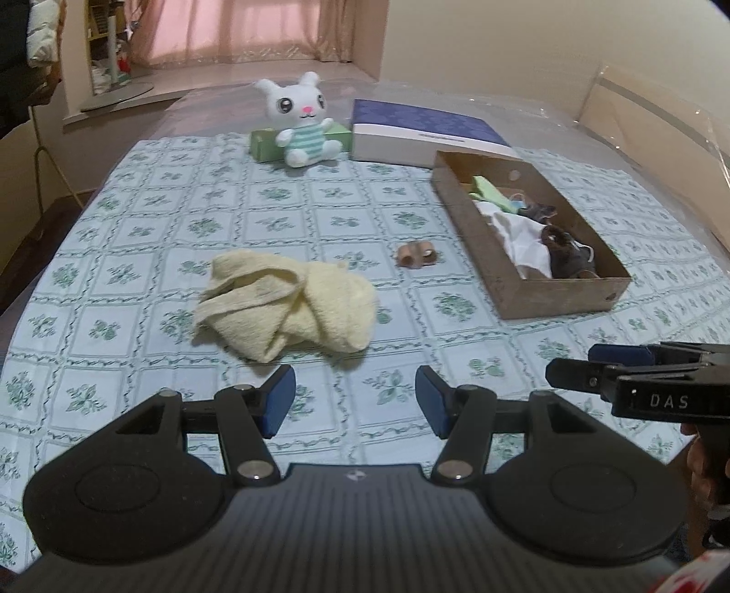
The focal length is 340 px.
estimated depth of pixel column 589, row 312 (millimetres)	400
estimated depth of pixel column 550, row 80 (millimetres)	1325
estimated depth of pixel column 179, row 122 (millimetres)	736
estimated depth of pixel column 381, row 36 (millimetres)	1170
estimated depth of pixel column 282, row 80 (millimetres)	1207
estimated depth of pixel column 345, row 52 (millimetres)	1676
